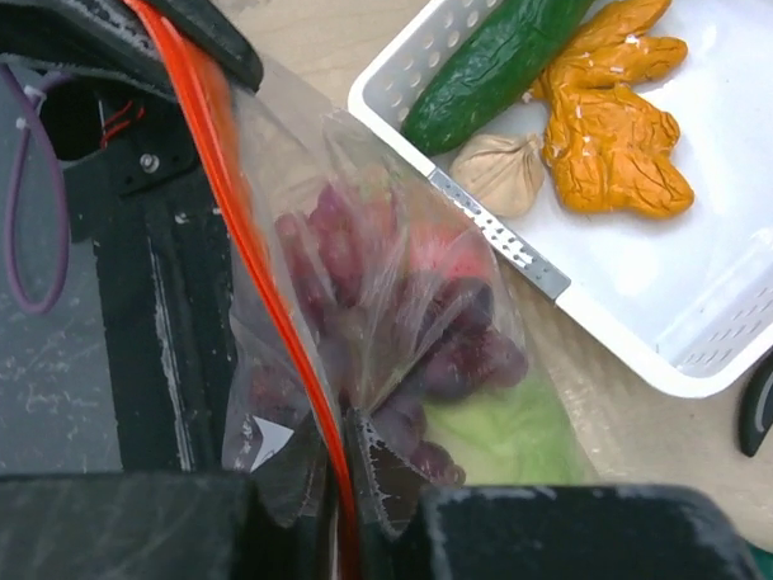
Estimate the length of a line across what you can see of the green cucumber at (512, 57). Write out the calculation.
Actual size ≈ 3.9 cm
Edge pixels: (479, 27), (534, 78)
Size in the image = √((534 − 479)² + (78 − 27)²) = 75 px
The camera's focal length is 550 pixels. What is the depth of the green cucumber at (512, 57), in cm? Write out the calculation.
Depth = focal length × actual size ÷ size in the image = 550 × 3.9 ÷ 75 = 28.6 cm
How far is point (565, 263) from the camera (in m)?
0.302
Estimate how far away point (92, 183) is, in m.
0.422
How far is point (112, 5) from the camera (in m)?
0.091
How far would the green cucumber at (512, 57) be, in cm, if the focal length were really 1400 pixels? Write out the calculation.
Depth = focal length × actual size ÷ size in the image = 1400 × 3.9 ÷ 75 = 72.8 cm
